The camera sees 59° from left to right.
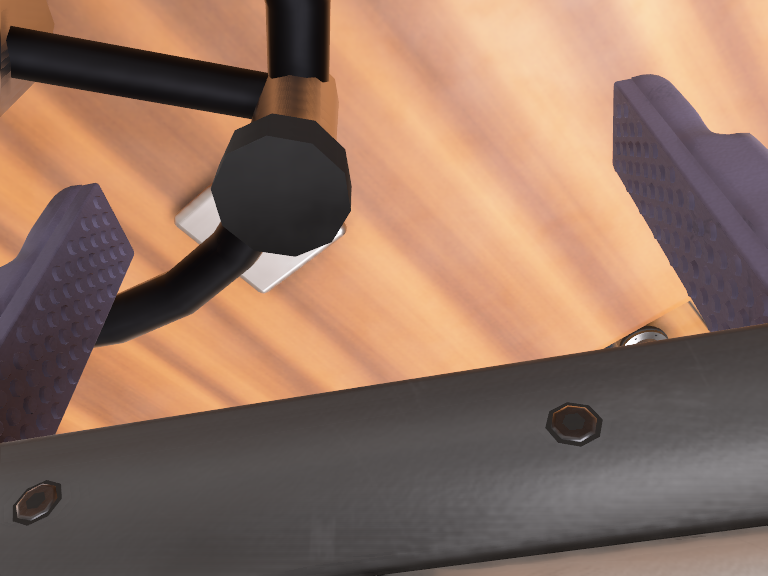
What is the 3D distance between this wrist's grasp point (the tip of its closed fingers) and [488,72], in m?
0.140

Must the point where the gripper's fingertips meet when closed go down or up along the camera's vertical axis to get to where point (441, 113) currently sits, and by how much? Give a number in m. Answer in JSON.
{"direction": "up", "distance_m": 0.046}

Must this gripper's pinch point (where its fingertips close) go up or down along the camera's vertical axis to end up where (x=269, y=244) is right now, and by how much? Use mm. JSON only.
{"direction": "down", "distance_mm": 18}

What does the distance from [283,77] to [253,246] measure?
0.036 m

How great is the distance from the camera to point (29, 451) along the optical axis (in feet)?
0.231

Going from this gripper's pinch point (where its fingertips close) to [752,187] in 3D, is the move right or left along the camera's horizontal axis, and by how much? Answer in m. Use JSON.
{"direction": "right", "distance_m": 0.061}

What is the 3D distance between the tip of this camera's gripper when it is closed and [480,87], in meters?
0.140

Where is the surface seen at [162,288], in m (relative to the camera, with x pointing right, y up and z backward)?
(-0.052, 0.000, -0.161)

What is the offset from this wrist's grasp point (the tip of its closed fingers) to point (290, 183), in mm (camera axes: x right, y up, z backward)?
(-8, -9, 44)

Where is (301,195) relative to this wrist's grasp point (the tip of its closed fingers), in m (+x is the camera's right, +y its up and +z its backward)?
(-0.007, -0.011, 0.043)

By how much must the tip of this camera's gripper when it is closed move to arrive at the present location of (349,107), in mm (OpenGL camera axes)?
(-8, 47, -125)

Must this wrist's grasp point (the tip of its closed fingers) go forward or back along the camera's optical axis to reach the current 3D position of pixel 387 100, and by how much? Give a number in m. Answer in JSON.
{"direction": "forward", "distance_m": 0.124}

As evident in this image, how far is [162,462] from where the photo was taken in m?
0.066

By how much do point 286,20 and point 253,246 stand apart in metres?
0.042

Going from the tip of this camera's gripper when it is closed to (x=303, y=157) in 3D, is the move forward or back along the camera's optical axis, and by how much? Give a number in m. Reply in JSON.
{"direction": "back", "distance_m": 0.047}

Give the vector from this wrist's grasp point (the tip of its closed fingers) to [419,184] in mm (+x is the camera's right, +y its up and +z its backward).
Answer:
(22, 20, -148)

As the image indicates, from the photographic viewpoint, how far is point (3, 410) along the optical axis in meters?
0.107

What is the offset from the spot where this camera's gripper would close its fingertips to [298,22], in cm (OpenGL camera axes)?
(-0.9, 2.2, 2.8)

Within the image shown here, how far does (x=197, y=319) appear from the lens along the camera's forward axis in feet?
1.120

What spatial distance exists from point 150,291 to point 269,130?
7.5 cm
